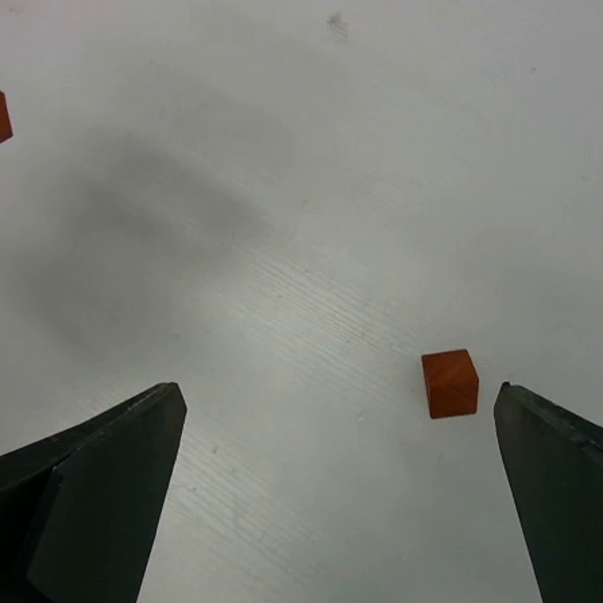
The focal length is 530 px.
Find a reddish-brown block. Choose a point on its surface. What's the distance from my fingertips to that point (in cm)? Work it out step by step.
Where the fingertips would meet: pixel (335, 396), depth: about 14.9 cm
Reddish-brown block: pixel (449, 371), depth: about 32.1 cm
Forward = object depth - fingertip depth = 32.1 - 14.9 = 17.2 cm
Right of the fingertips: about 6.9 cm
Down from the fingertips: about 0.9 cm
Distance = sqrt(forward^2 + right^2 + down^2) = sqrt(17.2^2 + 6.9^2 + 0.9^2) = 18.6 cm
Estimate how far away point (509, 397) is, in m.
0.135
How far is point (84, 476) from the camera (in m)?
0.094
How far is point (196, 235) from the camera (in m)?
0.351
